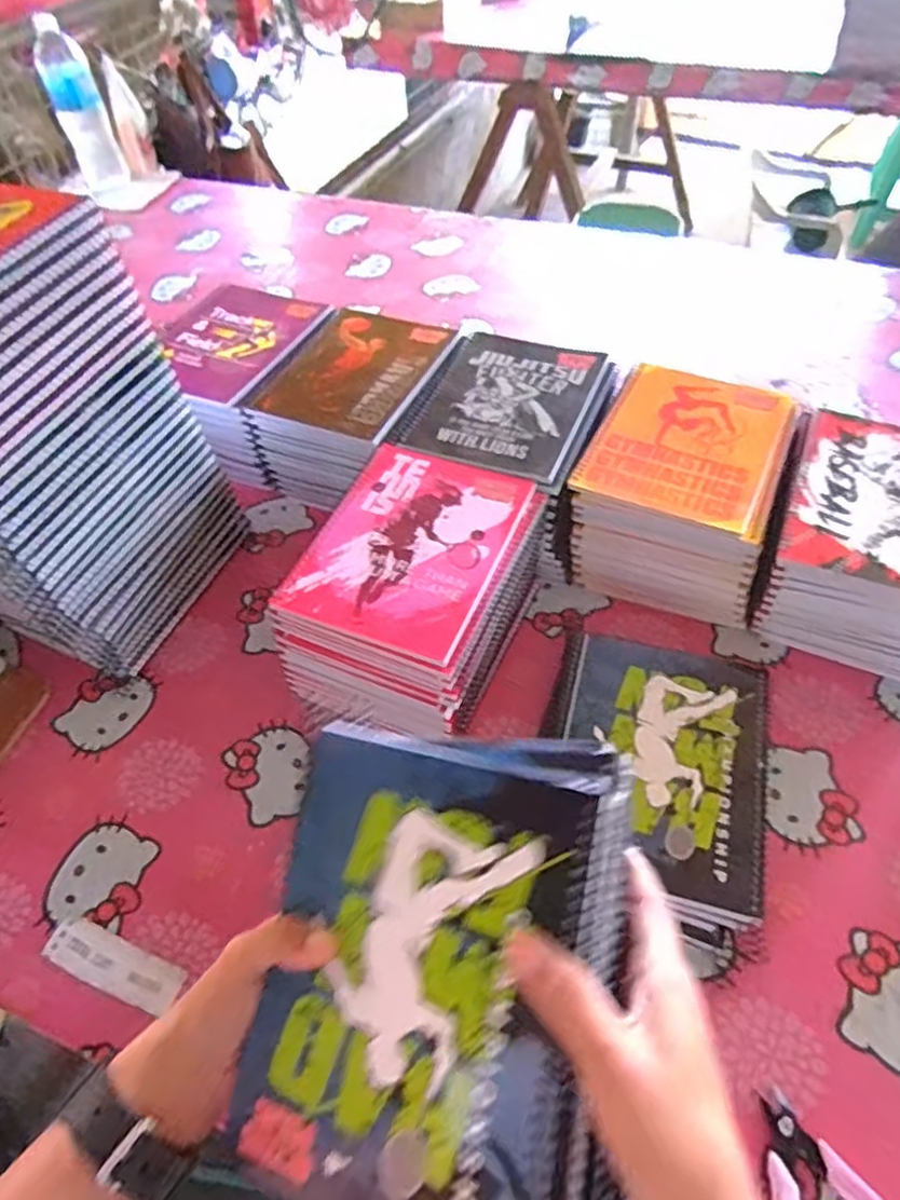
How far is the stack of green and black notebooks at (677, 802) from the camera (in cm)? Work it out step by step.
Opposite edges: (692, 655), (692, 937)
Real span ≈ 21.7 cm
Span in the image = 937 − 655 = 282 px
Focal length ≈ 700 px
Distance = focal length × real span / span in the image = 700 × 21.7 / 282 = 53.9 cm
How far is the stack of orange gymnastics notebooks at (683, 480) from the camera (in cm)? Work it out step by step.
Opposite edges: (703, 376), (645, 606)
Real span ≈ 22.7 cm
Span in the image = √((703 − 645)² + (606 − 376)²) = 237 px
Distance = focal length × real span / span in the image = 700 × 22.7 / 237 = 67.0 cm
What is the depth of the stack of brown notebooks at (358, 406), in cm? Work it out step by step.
Opposite edges: (408, 321), (282, 491)
Real span ≈ 23.0 cm
Span in the image = √((408 − 282)² + (491 − 321)²) = 212 px
Distance = focal length × real span / span in the image = 700 × 23.0 / 212 = 75.9 cm
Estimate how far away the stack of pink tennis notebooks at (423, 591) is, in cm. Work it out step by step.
Opposite edges: (463, 464), (330, 719)
Real span ≈ 24.9 cm
Span in the image = √((463 − 330)² + (719 − 464)²) = 288 px
Distance = focal length × real span / span in the image = 700 × 24.9 / 288 = 60.5 cm
